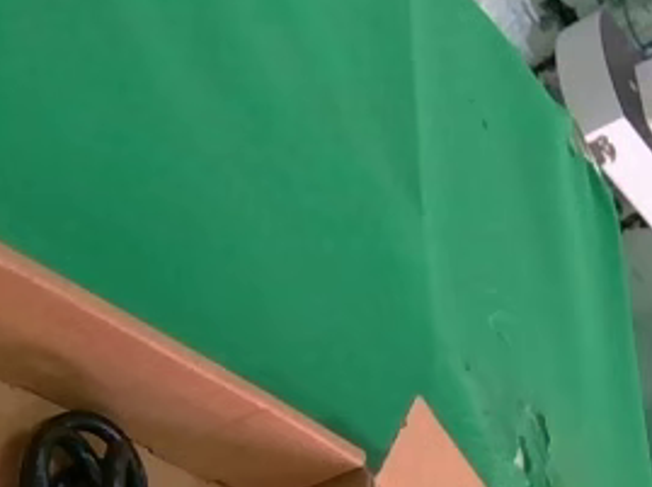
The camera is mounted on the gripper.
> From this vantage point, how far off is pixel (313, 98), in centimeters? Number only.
51.1
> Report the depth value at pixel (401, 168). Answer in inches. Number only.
22.0
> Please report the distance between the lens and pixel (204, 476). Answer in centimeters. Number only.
33.1
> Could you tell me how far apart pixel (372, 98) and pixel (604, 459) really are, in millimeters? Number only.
280
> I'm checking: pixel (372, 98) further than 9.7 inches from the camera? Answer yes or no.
Yes.
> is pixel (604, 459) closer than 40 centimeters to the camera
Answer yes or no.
No.
